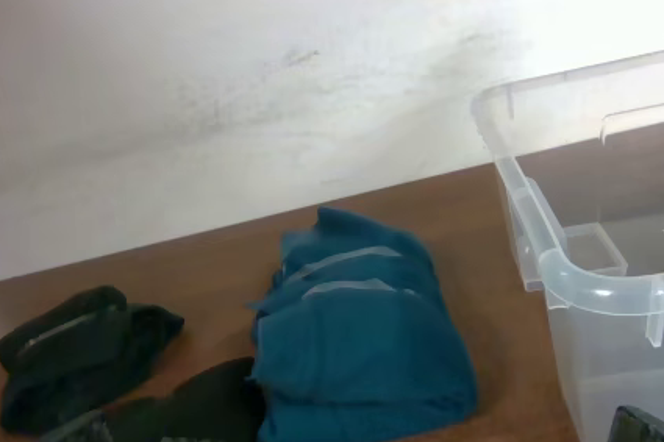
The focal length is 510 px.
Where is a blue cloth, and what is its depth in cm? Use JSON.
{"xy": [361, 370], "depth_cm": 27.6}
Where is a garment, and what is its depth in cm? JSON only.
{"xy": [77, 356], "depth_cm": 38.9}
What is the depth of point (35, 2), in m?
0.52
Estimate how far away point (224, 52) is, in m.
0.55
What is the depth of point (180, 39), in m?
0.54
